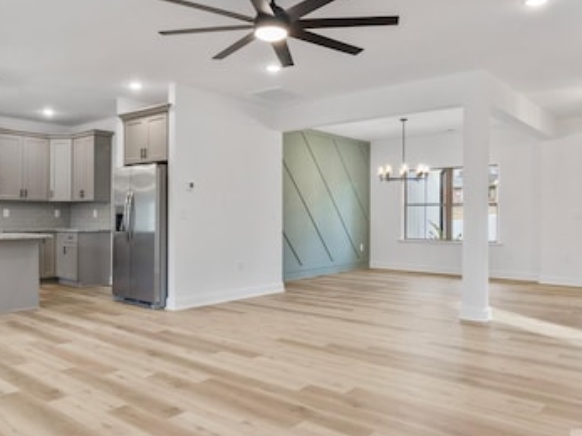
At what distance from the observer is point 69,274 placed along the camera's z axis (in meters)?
7.96

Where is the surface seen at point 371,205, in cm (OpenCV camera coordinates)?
(166, -27, 1162)

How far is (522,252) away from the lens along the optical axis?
32.2 feet

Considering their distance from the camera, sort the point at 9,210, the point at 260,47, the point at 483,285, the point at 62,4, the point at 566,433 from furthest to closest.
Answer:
1. the point at 9,210
2. the point at 483,285
3. the point at 260,47
4. the point at 62,4
5. the point at 566,433

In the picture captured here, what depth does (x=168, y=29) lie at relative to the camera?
171 inches

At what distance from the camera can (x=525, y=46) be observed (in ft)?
17.2

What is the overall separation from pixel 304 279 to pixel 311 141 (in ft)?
8.51

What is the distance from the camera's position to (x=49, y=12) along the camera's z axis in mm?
3893

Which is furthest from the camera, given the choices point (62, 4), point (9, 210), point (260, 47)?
point (9, 210)

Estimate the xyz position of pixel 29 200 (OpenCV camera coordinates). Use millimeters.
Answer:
(-4373, -301, 8054)

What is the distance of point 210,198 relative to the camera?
6.66 meters

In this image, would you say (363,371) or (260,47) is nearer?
(363,371)

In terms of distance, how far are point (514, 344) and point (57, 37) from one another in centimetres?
496

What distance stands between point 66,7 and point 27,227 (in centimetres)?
549

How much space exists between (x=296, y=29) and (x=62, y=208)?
269 inches

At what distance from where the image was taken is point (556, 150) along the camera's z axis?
30.3 feet

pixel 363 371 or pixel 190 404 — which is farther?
pixel 363 371

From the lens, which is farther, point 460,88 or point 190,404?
point 460,88

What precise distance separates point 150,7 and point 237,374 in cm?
285

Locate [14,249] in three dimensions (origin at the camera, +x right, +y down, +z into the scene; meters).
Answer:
(-3.28, 0.37, 5.68)

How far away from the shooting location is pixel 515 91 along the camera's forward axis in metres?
7.06

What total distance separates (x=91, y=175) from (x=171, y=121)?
2.62m

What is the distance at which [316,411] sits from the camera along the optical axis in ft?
10.1
